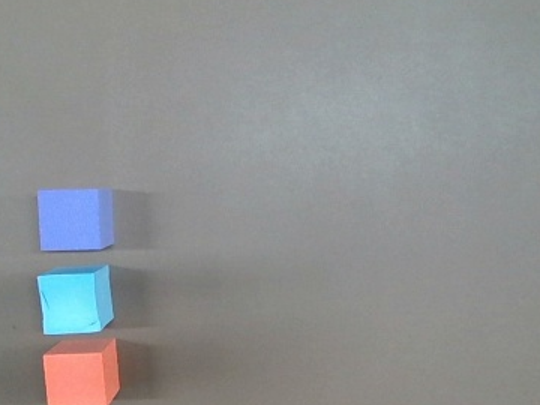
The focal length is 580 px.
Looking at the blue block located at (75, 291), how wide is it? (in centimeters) roughly 6.9cm
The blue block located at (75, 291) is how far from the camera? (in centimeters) roughly 58.1cm
